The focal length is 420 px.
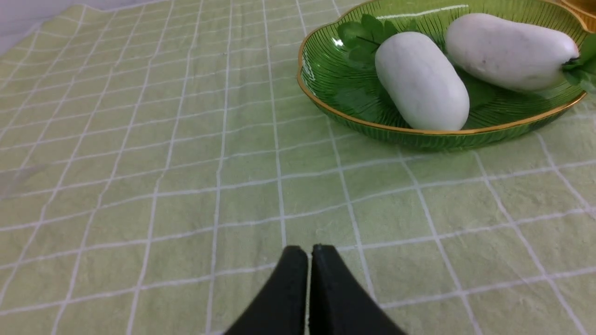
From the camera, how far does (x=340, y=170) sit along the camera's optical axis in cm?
32.3

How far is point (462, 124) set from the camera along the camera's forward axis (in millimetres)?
312

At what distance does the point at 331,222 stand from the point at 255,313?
0.674 feet

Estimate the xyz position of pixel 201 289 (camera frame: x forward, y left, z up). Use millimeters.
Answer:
(260, 61, -72)

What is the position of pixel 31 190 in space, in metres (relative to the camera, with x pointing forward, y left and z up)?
(0.359, 0.228, -0.016)

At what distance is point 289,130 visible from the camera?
37.2cm

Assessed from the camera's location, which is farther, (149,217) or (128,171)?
(128,171)

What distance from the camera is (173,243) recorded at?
0.291m

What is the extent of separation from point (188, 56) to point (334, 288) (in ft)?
1.576

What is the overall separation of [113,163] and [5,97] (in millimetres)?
245

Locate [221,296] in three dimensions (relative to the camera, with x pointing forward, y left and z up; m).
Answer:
(0.254, 0.047, -0.075)

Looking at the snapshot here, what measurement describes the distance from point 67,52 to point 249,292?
502 millimetres

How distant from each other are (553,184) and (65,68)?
1.833ft

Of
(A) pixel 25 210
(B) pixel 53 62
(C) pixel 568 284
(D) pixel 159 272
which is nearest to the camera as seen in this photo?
(C) pixel 568 284

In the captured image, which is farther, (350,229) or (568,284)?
(350,229)

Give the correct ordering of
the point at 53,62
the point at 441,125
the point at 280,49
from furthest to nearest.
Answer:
the point at 53,62 → the point at 280,49 → the point at 441,125

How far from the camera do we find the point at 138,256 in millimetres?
287

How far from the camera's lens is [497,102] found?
1.167 ft

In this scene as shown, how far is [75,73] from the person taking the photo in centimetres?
52.8

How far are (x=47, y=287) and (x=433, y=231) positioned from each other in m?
0.254

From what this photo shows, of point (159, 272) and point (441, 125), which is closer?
point (159, 272)

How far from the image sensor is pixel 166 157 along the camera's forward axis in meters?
0.368

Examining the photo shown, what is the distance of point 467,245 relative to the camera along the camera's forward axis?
0.256 m
